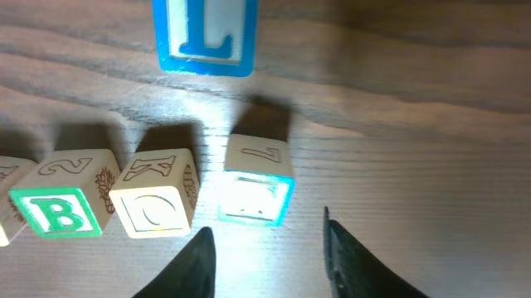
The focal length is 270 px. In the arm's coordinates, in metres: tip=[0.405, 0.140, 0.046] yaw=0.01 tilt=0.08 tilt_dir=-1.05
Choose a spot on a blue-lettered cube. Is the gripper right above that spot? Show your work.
Blue-lettered cube: at (259, 183)
Going straight down, the gripper lands at: (260, 201)
Error right in the image ≈ -0.001 m
Error up in the image ≈ 0.010 m
Image right, in the arm's axes = (cos(yaw), sin(yaw)) = (cos(0.01), sin(0.01)) = (1.000, 0.010)
Image up, in the arm's axes = (-sin(yaw), cos(yaw)) = (-0.010, 1.000)
Move = error right · image right + error up · image up = -0.001 · (1.000, 0.010) + 0.010 · (-0.010, 1.000) = (-0.001, 0.010) m
New position = tip + move = (0.405, 0.140) + (-0.001, 0.010) = (0.404, 0.150) m
Length of the move = √((-0.001)² + 0.010²) = 0.010 m
Lined up (within 0.02 m)? 0.010 < 0.02, so yes
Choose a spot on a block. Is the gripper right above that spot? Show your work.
Block: at (60, 195)
Going straight down, the gripper lands at: (260, 201)
Error right in the image ≈ -0.084 m
Error up in the image ≈ 0.005 m
Image right, in the arm's axes = (cos(yaw), sin(yaw)) = (cos(0.01), sin(0.01)) = (1.000, 0.010)
Image up, in the arm's axes = (-sin(yaw), cos(yaw)) = (-0.010, 1.000)
Move = error right · image right + error up · image up = -0.084 · (1.000, 0.010) + 0.005 · (-0.010, 1.000) = (-0.084, 0.004) m
New position = tip + move = (0.405, 0.140) + (-0.084, 0.004) = (0.321, 0.144) m
Length of the move = √((-0.084)² + 0.004²) = 0.084 m
Lined up (within 0.02 m)? 0.084 ≥ 0.02, so no
